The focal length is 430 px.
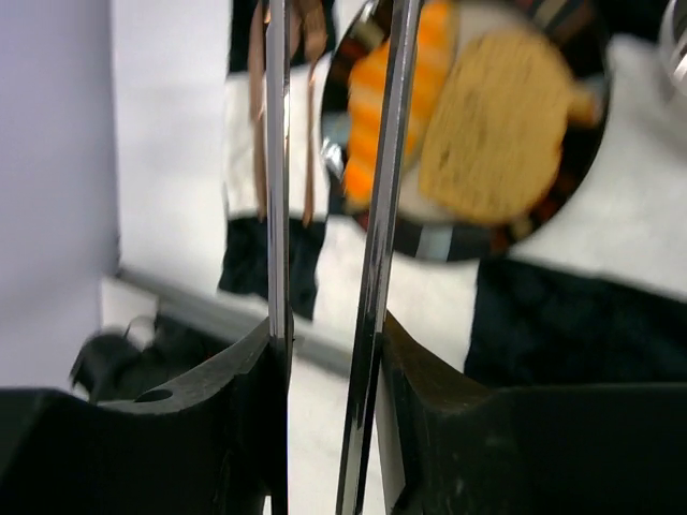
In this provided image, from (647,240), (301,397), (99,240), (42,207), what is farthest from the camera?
(99,240)

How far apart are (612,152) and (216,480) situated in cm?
28.6

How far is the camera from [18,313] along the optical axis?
25.85 inches

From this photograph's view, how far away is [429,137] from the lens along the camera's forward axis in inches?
11.35

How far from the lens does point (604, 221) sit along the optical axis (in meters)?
0.268

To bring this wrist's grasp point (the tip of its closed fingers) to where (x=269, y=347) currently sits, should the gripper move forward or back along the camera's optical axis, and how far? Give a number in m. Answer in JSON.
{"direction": "back", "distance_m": 0.043}

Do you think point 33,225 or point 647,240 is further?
point 33,225

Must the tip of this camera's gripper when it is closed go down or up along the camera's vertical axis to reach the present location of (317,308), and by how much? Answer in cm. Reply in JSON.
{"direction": "down", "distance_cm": 2.9}

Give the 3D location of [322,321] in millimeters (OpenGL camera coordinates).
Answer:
(-23, -61, -426)

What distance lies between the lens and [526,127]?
0.252 m

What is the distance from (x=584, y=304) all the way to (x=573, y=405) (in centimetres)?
28.6

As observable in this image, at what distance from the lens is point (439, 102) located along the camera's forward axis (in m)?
0.281

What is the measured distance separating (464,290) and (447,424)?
0.296 meters

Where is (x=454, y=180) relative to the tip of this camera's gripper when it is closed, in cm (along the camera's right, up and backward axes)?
(7.8, 7.3, -13.5)

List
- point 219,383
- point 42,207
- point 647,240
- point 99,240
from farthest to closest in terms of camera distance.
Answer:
point 99,240 → point 42,207 → point 647,240 → point 219,383

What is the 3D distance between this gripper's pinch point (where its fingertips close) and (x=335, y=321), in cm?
27.2

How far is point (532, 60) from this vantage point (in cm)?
24.3

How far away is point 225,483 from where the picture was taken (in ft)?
0.218

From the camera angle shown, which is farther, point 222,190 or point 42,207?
point 42,207

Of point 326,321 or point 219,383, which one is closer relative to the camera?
point 219,383

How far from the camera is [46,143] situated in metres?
0.643

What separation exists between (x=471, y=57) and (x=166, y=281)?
51.4 centimetres

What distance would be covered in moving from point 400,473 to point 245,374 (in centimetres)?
3.6

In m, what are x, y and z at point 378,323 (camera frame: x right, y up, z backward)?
(0.009, -0.017, -0.116)

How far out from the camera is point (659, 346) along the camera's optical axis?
10.01 inches

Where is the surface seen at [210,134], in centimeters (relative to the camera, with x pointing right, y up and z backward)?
(-16.3, 15.2, -51.0)

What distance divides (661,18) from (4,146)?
0.763 m
